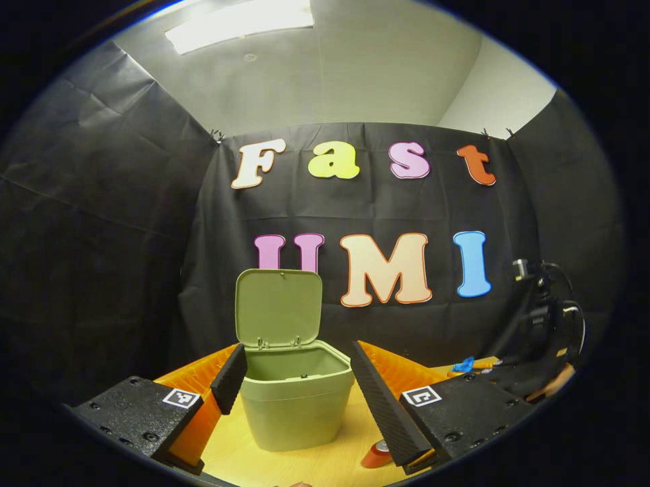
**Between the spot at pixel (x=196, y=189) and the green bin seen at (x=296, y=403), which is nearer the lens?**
the green bin seen at (x=296, y=403)

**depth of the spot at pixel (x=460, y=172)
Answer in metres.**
approximately 0.811 m

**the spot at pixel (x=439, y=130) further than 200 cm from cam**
no

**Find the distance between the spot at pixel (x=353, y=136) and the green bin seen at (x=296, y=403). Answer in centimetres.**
approximately 114.6 cm

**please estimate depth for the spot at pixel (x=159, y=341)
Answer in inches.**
approximately 22.8 in

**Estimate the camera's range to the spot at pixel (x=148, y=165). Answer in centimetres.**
approximately 55.0 cm

